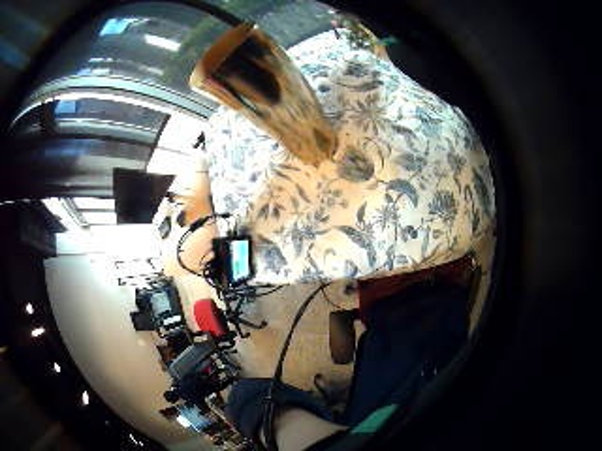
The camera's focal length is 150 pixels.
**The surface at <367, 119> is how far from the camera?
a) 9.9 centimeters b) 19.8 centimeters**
b

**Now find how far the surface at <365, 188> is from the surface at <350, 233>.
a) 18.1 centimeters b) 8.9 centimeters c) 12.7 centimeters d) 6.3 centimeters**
b

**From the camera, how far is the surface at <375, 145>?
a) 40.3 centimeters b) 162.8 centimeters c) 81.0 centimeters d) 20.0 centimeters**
d

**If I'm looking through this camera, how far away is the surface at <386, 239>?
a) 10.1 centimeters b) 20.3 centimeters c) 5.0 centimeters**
b

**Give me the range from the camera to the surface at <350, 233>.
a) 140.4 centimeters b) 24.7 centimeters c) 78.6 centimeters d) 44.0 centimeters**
b

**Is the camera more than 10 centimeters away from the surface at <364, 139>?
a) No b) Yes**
b

